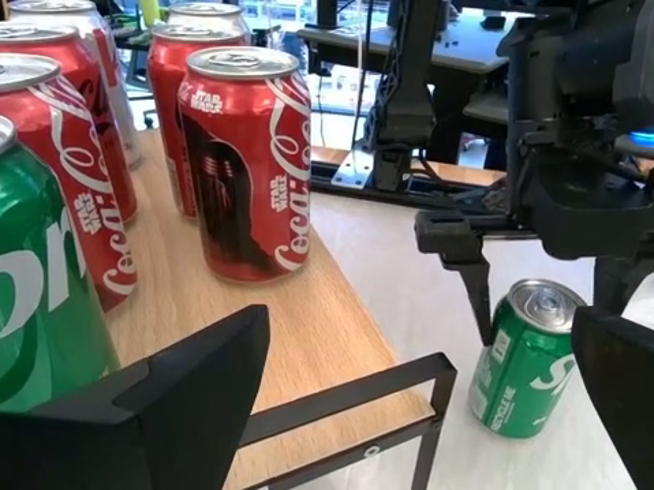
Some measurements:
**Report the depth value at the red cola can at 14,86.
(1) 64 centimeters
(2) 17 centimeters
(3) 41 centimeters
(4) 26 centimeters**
2

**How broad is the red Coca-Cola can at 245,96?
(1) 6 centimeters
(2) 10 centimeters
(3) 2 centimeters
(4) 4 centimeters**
1

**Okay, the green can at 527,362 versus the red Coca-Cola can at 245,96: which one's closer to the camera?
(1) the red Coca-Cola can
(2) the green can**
1

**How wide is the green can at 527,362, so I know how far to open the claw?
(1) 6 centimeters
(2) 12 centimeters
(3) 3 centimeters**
1

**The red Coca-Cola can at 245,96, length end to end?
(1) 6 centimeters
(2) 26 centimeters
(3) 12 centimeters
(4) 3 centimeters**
3

